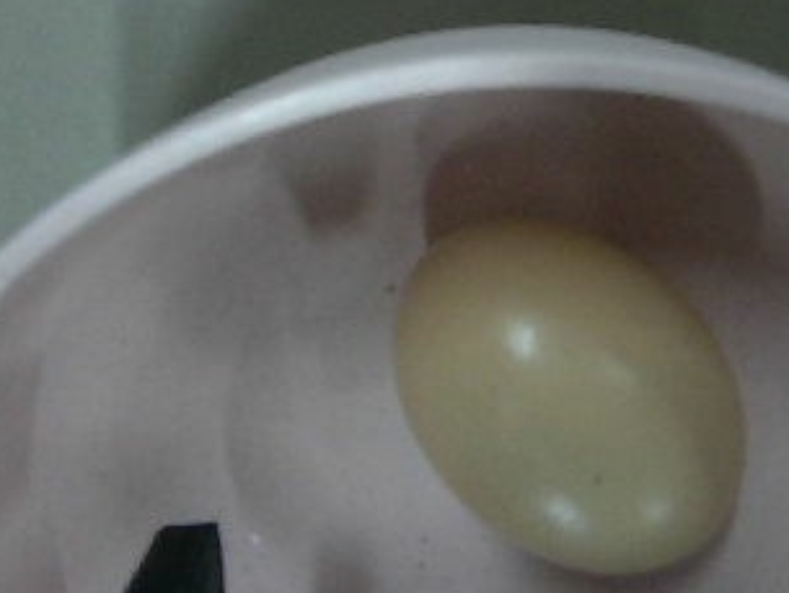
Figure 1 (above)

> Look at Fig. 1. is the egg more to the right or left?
right
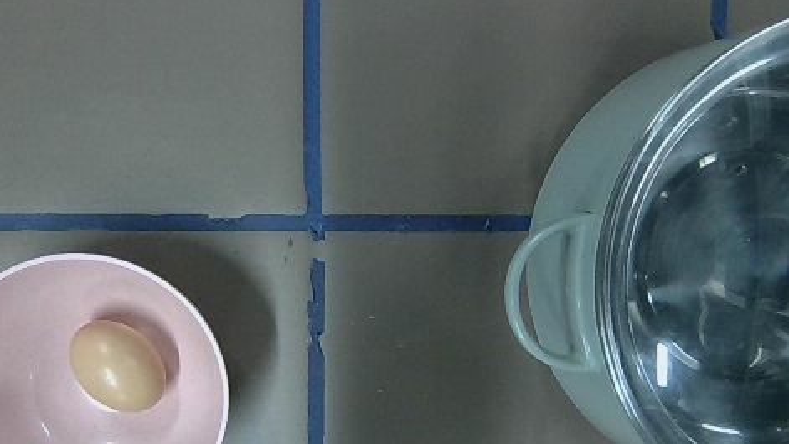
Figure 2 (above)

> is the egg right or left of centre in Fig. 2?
left
